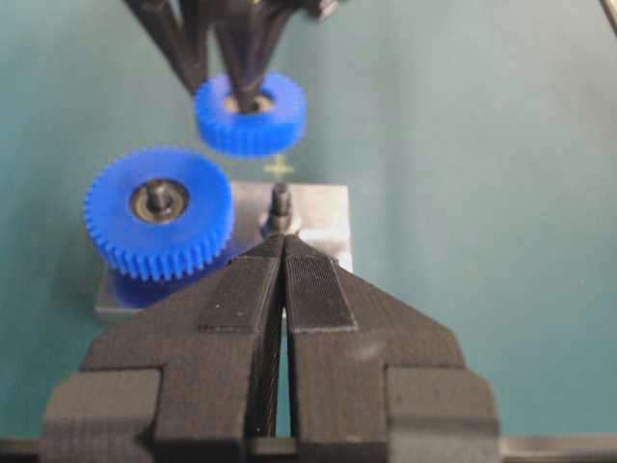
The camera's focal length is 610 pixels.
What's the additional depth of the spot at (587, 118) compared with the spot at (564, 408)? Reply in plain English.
The spot at (587, 118) sits 11.4 cm further back.

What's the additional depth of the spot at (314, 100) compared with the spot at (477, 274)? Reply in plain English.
The spot at (314, 100) sits 7.0 cm further back.

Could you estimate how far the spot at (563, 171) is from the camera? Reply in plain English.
Its depth is about 35.3 cm.

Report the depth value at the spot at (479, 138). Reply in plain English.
Approximately 36.7 cm.

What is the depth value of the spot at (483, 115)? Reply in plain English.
Roughly 37.9 cm from the viewpoint.

